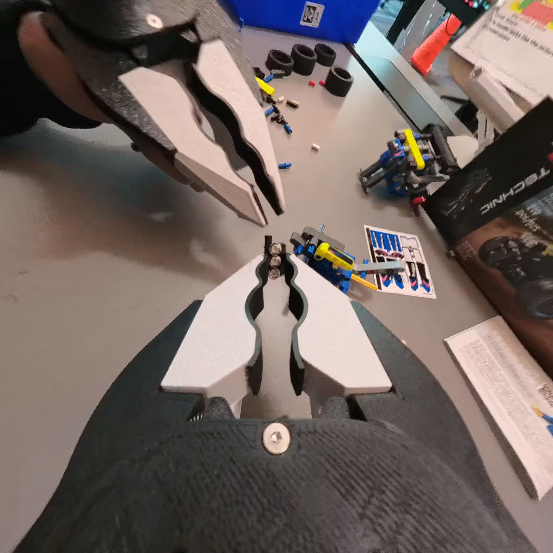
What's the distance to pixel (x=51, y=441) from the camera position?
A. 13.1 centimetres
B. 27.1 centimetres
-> A. 13.1 centimetres
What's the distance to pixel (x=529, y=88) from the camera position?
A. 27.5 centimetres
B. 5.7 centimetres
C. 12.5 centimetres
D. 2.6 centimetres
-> A. 27.5 centimetres
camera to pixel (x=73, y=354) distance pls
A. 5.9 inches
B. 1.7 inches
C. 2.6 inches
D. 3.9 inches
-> A. 5.9 inches
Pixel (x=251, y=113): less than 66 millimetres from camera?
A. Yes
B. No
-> B. No
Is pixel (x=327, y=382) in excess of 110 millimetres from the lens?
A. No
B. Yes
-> A. No
